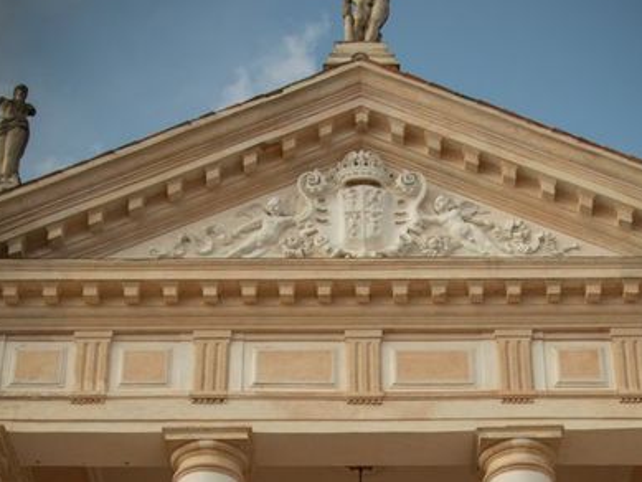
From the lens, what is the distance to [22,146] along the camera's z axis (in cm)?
2513

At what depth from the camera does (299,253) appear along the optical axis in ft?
77.1

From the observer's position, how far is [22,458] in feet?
75.4

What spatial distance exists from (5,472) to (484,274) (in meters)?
6.35

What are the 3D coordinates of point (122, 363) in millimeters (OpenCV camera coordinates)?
(-2452, 1522, 23092)

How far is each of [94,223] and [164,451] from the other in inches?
121

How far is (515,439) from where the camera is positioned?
73.2ft

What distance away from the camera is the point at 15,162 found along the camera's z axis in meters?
24.9

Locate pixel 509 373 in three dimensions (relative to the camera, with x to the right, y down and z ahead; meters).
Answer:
(2.32, 1.64, 22.82)

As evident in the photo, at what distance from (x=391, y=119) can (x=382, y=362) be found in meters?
3.43

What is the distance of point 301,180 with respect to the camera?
2429cm

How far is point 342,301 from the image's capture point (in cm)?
2326

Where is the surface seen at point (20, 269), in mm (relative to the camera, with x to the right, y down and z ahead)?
(-3738, 357, 23210)

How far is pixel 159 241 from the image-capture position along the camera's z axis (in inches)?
938

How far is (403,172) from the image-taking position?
24414 millimetres

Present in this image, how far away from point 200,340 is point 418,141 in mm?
4003

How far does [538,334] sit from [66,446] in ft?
19.6

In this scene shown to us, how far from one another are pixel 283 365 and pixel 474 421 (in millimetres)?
2474
